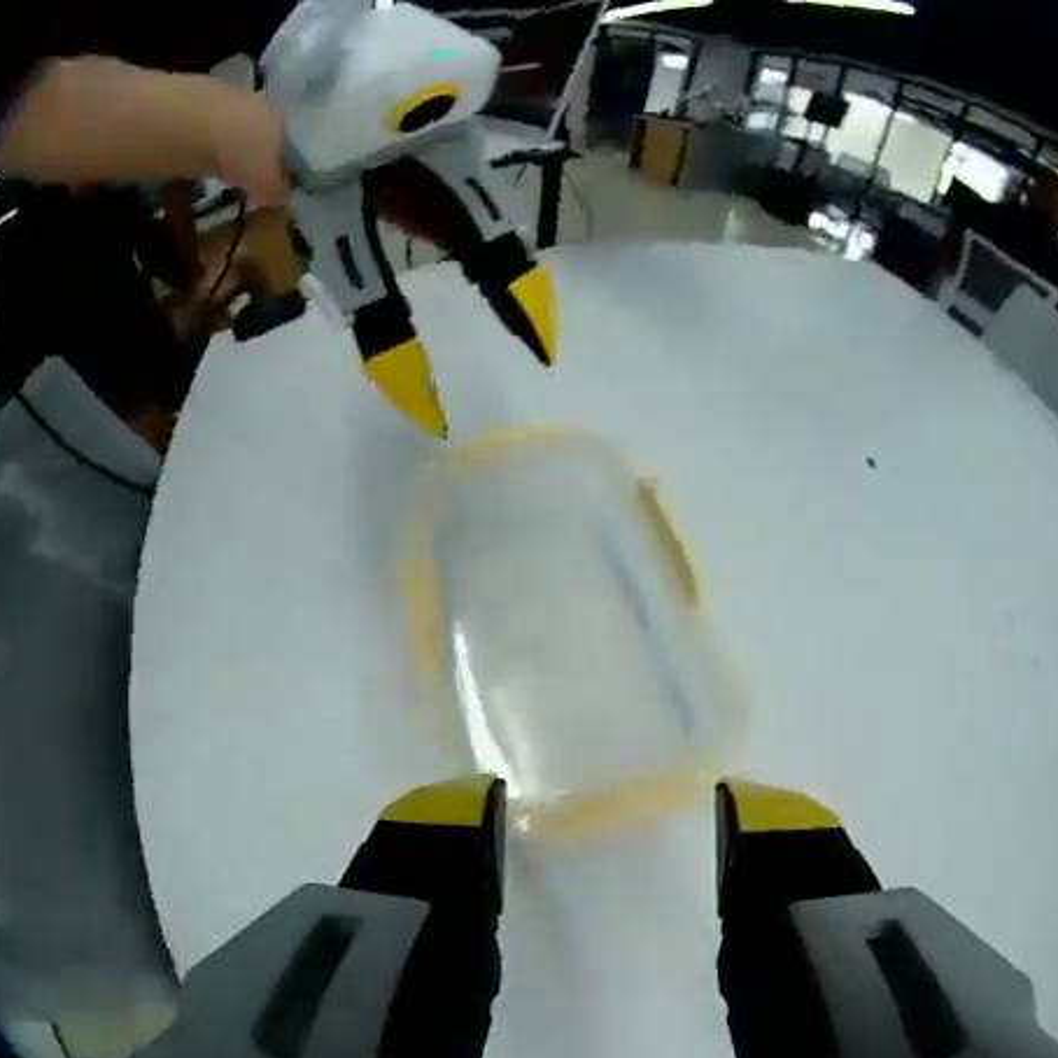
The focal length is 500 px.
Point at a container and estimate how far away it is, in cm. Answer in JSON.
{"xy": [574, 674], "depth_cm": 24.8}
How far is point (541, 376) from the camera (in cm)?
39.0
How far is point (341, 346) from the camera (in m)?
0.410
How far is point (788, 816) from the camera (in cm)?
9.0
